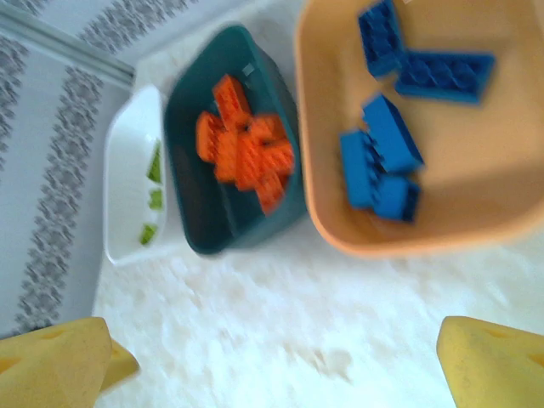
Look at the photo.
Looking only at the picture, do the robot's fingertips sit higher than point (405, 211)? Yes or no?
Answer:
No.
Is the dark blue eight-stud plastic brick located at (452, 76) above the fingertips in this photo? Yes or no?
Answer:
Yes.
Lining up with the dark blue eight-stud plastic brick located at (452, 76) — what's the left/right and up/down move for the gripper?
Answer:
13.3 cm right and 5.3 cm up, roughly.
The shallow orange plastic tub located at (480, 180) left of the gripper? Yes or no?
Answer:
No.
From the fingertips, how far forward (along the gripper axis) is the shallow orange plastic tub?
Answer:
15.4 cm more.
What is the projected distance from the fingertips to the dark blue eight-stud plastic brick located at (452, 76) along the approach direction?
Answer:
Something like 19.2 cm.
